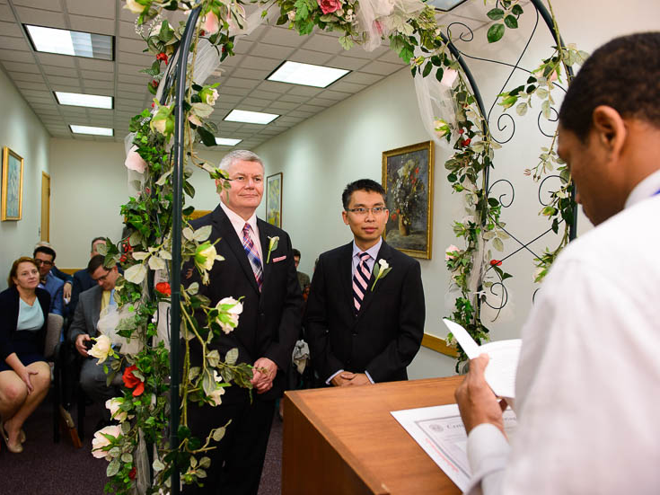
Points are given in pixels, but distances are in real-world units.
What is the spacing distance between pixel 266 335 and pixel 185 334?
0.82 meters

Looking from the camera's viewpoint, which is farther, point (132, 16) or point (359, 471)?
point (132, 16)

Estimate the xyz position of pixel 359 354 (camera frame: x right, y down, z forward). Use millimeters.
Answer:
(143, 521, 2270)

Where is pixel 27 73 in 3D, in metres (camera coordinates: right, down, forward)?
(-3.49, -2.01, 5.27)

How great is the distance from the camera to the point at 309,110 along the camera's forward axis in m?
6.94

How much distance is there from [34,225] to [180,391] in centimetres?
723

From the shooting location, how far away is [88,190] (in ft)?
32.6

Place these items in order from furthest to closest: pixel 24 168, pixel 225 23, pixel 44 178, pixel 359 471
pixel 44 178
pixel 24 168
pixel 225 23
pixel 359 471

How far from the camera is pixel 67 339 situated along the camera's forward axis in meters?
3.65

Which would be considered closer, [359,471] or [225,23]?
[359,471]

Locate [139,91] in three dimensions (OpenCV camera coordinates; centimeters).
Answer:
(-246, -202, 595)

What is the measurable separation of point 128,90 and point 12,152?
156 cm

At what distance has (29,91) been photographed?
601 cm

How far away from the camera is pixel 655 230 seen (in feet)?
1.78

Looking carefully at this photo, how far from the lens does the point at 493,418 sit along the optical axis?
0.85 m

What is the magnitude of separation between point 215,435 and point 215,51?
4.10ft

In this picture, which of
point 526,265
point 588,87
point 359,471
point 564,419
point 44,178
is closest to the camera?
point 564,419

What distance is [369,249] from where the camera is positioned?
2390 millimetres

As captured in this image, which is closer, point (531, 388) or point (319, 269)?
point (531, 388)

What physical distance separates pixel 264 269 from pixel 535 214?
217cm

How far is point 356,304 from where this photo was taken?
7.58 feet

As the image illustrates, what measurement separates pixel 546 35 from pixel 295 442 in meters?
3.33

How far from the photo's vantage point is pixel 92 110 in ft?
23.3
